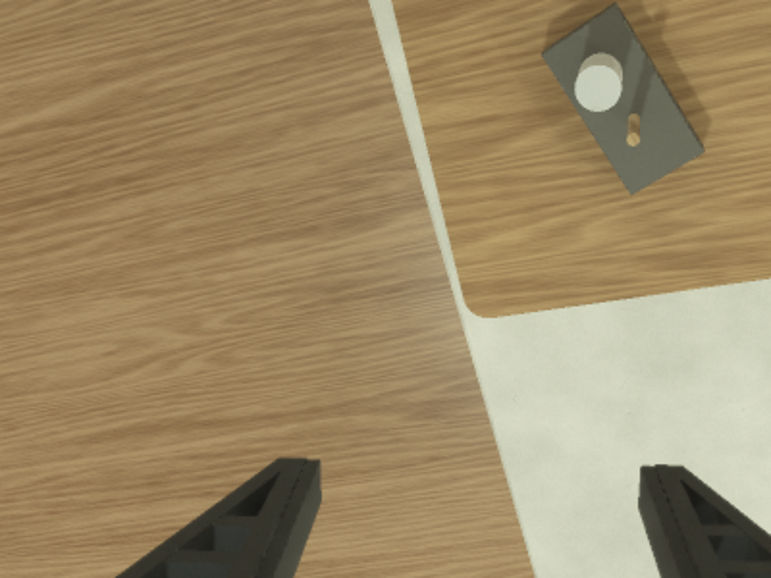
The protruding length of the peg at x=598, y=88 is 28 millimetres.
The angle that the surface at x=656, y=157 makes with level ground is 0°.
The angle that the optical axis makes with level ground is 64°.
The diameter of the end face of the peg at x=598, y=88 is 18 millimetres.
